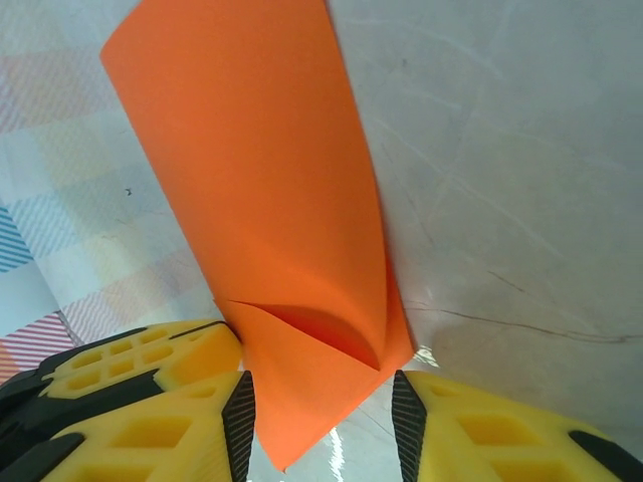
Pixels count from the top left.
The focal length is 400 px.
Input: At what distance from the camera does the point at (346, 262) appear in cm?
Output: About 9.6 cm.
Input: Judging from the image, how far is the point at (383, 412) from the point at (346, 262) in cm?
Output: About 5.2 cm.
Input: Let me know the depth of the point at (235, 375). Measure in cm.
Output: About 8.6 cm.
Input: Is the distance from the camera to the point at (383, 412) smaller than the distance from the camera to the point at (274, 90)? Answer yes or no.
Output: No.
